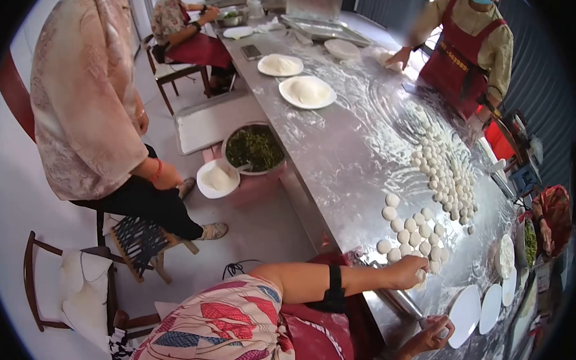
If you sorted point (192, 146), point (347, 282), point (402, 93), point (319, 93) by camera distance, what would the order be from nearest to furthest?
point (347, 282), point (319, 93), point (402, 93), point (192, 146)

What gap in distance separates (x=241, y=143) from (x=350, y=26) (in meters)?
3.37

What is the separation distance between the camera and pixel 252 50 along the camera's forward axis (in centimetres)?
75.3

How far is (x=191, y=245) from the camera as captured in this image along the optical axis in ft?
2.95

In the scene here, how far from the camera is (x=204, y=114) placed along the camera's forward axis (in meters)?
0.94

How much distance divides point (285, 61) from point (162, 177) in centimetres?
60.0

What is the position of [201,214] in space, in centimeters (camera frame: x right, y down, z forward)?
(-47.9, 19.1, 101.5)

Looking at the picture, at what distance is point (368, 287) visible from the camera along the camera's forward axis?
29.8cm

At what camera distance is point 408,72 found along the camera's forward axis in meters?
0.86

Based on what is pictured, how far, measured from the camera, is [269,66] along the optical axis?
2.186ft

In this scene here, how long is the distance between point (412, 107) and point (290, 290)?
80.1 cm

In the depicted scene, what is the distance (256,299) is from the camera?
195 mm

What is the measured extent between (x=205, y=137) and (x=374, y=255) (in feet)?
2.78

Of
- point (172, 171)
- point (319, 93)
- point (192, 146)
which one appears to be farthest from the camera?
point (192, 146)

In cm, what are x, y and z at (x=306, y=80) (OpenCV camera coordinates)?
(6.4, -34.1, 62.3)

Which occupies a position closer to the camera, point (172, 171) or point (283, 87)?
point (172, 171)

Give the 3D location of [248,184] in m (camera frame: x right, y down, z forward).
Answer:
(-0.165, 0.017, 0.821)

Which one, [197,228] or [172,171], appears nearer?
[172,171]

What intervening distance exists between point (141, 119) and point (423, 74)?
4.384ft

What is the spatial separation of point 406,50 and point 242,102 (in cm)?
90.0

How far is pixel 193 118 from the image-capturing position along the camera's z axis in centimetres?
92.6

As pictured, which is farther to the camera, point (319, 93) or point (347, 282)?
point (319, 93)

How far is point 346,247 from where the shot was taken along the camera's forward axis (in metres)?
0.41
